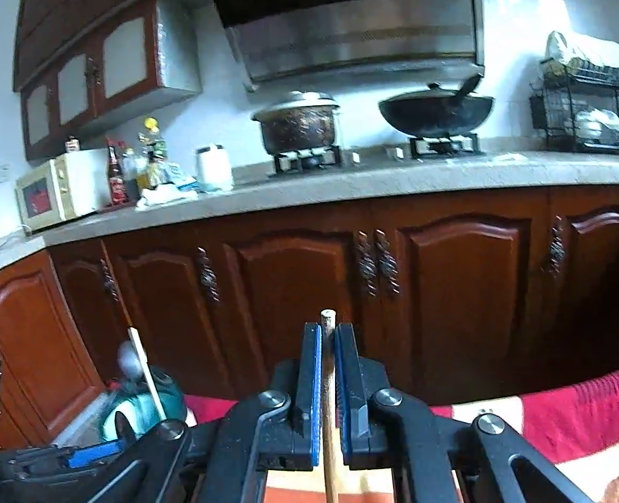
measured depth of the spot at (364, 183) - 64.2 centimetres
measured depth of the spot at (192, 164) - 135.5 centimetres
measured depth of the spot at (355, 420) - 7.6 centimetres
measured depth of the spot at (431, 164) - 64.3 centimetres
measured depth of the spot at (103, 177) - 130.7 centimetres
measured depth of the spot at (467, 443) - 6.6 centimetres
